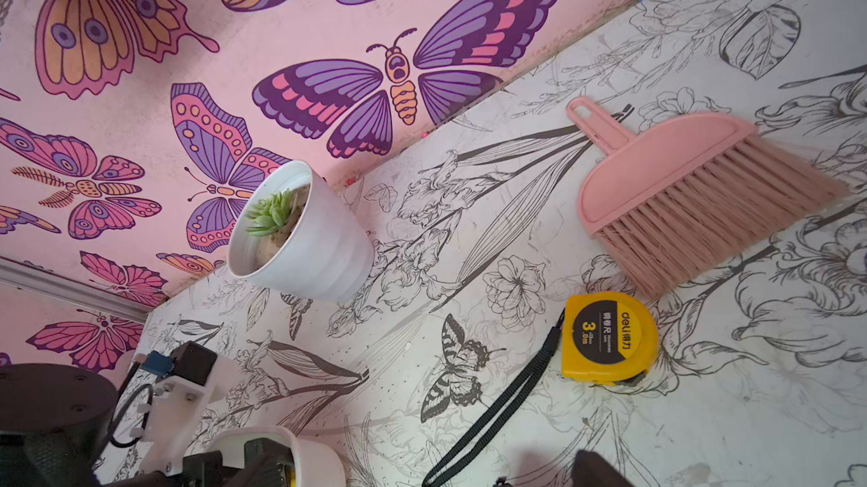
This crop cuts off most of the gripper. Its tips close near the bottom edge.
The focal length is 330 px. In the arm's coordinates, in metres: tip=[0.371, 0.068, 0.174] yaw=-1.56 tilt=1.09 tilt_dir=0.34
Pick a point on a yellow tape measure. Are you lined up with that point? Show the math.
Yellow tape measure: at (608, 334)
Spot straight below the gripper: (560, 486)
Offset right in the image ≈ 0.052 m
Offset up in the image ≈ 0.077 m
Image right, in the arm's axes = (cos(yaw), sin(yaw)) = (cos(-1.56), sin(-1.56)) = (0.011, -1.000)
Image up, in the arm's axes = (-sin(yaw), cos(yaw)) = (1.000, 0.011)
Move = offset right × image right + offset up × image up = 0.052 × (0.011, -1.000) + 0.077 × (1.000, 0.011) = (0.078, -0.051) m
New position = tip + move = (0.371, 0.068) + (0.078, -0.051) = (0.449, 0.017) m
Length of the move = √(0.078² + (-0.051)²) = 0.093 m
Lined up (within 0.02 m)? 0.093 ≥ 0.02, so no
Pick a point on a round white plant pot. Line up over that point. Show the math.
Round white plant pot: at (320, 268)
Spot straight below the gripper: (560, 486)
Offset right in the image ≈ -0.179 m
Offset up in the image ≈ 0.175 m
Image right, in the arm's axes = (cos(yaw), sin(yaw)) = (cos(-1.56), sin(-1.56)) = (0.011, -1.000)
Image up, in the arm's axes = (-sin(yaw), cos(yaw)) = (1.000, 0.011)
Move = offset right × image right + offset up × image up = -0.179 × (0.011, -1.000) + 0.175 × (1.000, 0.011) = (0.173, 0.181) m
New position = tip + move = (0.371, 0.068) + (0.173, 0.181) = (0.544, 0.249) m
Length of the move = √(0.173² + 0.181²) = 0.250 m
Lined up to begin with (within 0.02 m)? 0.250 ≥ 0.02, so no
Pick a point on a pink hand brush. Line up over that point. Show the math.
Pink hand brush: at (693, 188)
Spot straight below the gripper: (560, 486)
Offset right in the image ≈ 0.127 m
Offset up in the image ≈ 0.168 m
Image right, in the arm's axes = (cos(yaw), sin(yaw)) = (cos(-1.56), sin(-1.56)) = (0.011, -1.000)
Image up, in the arm's axes = (-sin(yaw), cos(yaw)) = (1.000, 0.011)
Move = offset right × image right + offset up × image up = 0.127 × (0.011, -1.000) + 0.168 × (1.000, 0.011) = (0.169, -0.125) m
New position = tip + move = (0.371, 0.068) + (0.169, -0.125) = (0.540, -0.057) m
Length of the move = √(0.169² + (-0.125)²) = 0.210 m
Lined up to begin with (within 0.02 m)? 0.210 ≥ 0.02, so no
